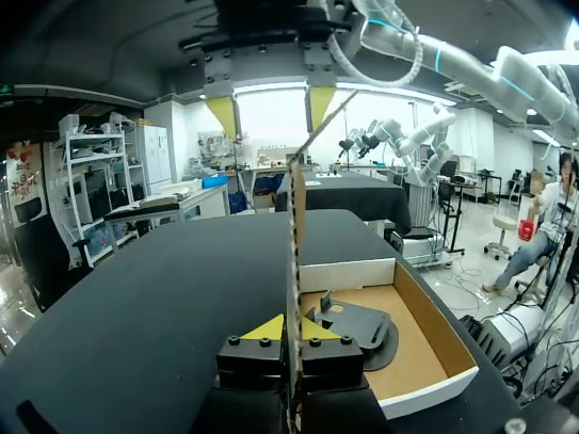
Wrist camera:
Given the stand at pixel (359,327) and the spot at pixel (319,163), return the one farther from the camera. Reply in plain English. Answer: In terms of distance to the camera, between the stand at pixel (359,327) and the spot at pixel (319,163) the larger belongs to the spot at pixel (319,163).
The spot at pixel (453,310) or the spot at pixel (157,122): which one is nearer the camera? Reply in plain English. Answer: Looking at the spot at pixel (453,310) and the spot at pixel (157,122), what sits nearer the lens is the spot at pixel (453,310).
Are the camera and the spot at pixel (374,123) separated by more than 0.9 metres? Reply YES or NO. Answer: YES
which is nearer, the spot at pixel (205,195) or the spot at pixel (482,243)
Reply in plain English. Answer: Out of the spot at pixel (205,195) and the spot at pixel (482,243), closest to the camera is the spot at pixel (205,195).
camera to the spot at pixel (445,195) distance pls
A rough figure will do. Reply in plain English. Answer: The estimated depth of the spot at pixel (445,195) from the camera is 2.2 metres.
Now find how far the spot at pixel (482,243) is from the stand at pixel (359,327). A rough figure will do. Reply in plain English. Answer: distance from the stand at pixel (359,327) to the spot at pixel (482,243) is roughly 3.0 metres
